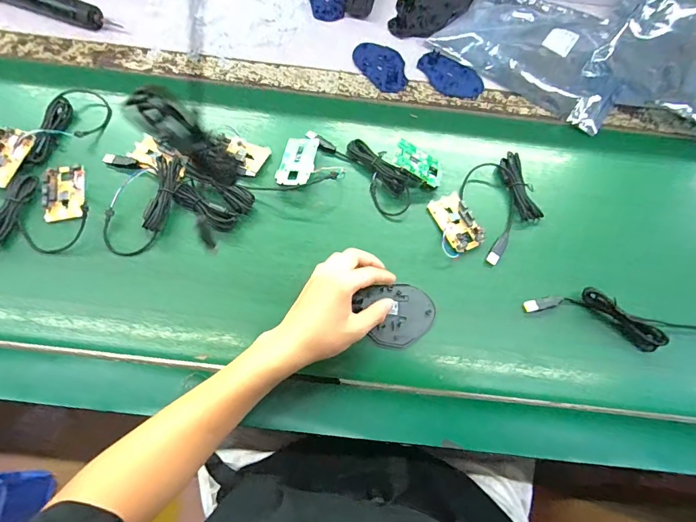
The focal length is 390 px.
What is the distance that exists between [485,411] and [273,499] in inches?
9.48

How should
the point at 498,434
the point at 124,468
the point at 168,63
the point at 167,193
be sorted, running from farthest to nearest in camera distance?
the point at 168,63 > the point at 167,193 > the point at 498,434 > the point at 124,468

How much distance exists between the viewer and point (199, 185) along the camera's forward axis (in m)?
0.498

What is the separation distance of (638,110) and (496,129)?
23.8 centimetres

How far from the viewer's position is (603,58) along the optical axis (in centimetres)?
57.5

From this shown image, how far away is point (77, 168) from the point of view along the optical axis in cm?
51.2

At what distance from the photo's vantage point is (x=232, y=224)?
482 mm

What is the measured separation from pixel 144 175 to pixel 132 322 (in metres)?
0.192

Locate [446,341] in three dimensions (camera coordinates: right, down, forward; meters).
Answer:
(0.116, 0.094, 0.452)

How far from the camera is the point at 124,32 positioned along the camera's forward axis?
2.024ft

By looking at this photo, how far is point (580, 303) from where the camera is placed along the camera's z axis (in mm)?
478

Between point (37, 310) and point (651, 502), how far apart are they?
857 millimetres

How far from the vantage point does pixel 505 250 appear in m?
0.497

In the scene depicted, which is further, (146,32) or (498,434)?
(146,32)

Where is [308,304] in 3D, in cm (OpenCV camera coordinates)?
(-4.1, 4.5, 39.6)

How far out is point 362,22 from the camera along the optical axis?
0.661 metres

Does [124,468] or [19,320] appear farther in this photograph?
[19,320]

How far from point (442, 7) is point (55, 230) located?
27.03 inches

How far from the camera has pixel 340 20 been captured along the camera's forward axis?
26.12 inches

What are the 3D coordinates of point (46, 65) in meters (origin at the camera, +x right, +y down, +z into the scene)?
(-0.459, -0.299, 0.589)

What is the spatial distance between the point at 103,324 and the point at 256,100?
37.2 centimetres

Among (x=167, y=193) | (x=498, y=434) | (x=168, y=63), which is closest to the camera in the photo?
(x=498, y=434)
